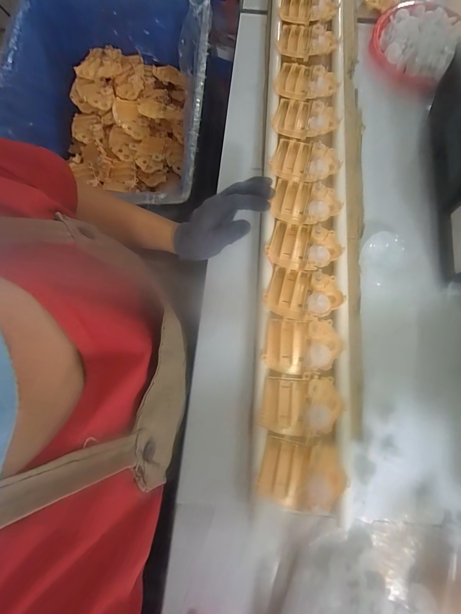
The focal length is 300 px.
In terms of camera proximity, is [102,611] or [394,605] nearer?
[102,611]

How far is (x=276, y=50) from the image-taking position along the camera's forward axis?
0.474 metres

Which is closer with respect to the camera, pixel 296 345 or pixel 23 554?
pixel 23 554

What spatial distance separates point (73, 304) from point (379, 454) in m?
0.389

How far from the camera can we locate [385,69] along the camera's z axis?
46.5 cm

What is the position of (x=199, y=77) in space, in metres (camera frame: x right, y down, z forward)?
(-0.060, -0.481, 0.590)

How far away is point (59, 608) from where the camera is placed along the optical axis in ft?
0.533

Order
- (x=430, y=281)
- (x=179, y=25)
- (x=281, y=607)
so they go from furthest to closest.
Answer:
(x=179, y=25) → (x=430, y=281) → (x=281, y=607)

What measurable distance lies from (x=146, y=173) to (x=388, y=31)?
57.8cm

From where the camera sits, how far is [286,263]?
40.7 centimetres

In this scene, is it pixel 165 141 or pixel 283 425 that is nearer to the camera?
pixel 283 425

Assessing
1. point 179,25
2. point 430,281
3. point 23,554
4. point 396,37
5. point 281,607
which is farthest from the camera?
point 179,25

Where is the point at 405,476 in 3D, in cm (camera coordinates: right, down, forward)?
(22.4, 21.1, 37.2)

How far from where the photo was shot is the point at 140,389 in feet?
0.794

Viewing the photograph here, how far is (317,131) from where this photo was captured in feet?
1.386

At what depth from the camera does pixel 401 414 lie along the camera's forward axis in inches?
15.12

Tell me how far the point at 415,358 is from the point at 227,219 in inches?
13.10

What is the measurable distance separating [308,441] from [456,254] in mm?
307

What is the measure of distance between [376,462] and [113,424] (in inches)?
12.98

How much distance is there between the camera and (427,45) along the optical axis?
0.428 meters

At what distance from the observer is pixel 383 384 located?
39.2 cm

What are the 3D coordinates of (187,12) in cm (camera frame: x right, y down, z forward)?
(-9.8, -69.2, 65.4)

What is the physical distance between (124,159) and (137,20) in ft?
1.128
